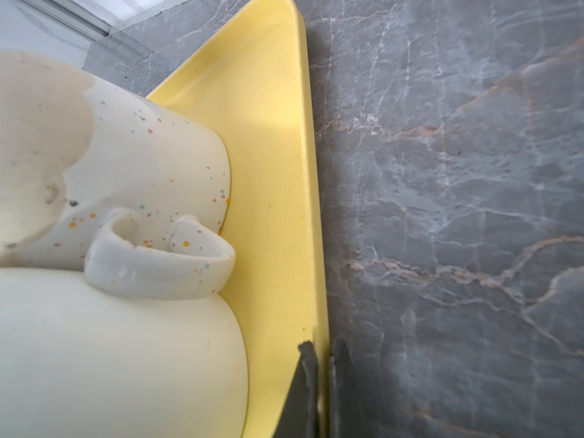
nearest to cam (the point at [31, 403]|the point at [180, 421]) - The point at [31, 403].
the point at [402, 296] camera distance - 9.0 cm.
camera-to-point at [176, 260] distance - 10.9 cm.
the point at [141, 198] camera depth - 12.1 cm.
